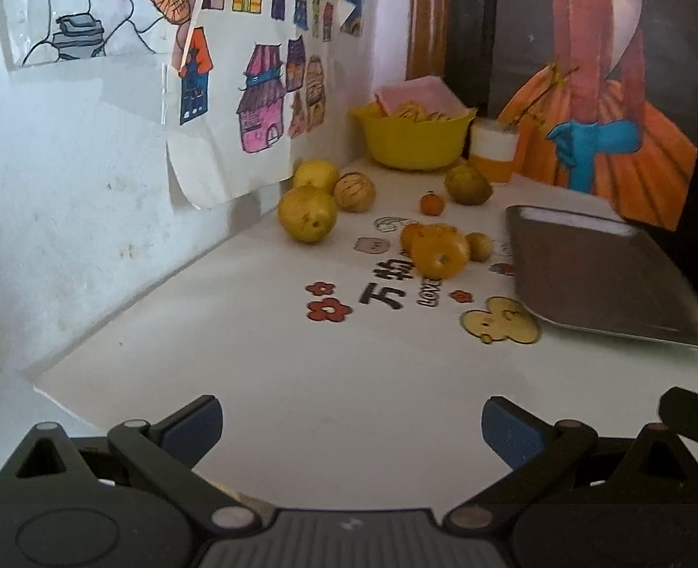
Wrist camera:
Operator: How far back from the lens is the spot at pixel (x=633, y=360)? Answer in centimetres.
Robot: 23.8 centimeters
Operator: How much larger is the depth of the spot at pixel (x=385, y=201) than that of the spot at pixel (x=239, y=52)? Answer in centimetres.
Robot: 20.3 centimeters
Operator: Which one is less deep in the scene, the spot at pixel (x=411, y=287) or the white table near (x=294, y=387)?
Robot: the white table near (x=294, y=387)
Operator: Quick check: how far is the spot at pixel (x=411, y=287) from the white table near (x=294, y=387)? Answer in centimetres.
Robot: 13.9 centimeters
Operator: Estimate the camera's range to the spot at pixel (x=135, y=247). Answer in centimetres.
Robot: 26.8 centimeters
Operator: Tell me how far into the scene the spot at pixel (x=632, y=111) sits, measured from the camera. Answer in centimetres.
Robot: 76.0 centimeters
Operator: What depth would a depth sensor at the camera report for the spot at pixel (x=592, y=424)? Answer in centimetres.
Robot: 18.8 centimeters
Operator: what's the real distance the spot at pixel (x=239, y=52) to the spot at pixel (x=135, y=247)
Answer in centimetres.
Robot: 19.5 centimeters
